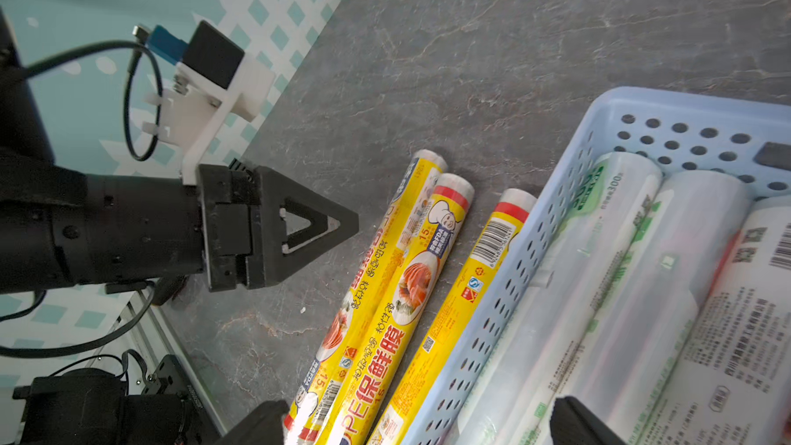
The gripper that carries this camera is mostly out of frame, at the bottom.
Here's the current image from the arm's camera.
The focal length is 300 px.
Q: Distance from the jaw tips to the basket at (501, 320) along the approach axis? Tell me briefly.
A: About 4.6 inches.
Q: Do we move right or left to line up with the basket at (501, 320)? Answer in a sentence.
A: I'm going with right.
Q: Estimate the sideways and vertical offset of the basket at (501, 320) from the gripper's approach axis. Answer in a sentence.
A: Go 2.5 inches to the right and 2.1 inches down.
